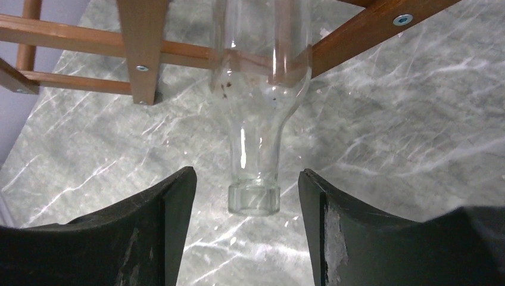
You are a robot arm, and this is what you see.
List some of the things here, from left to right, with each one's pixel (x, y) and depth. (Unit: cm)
brown wooden rack: [140, 41], 13.7 cm
clear glass bottle: [260, 62], 13.6 cm

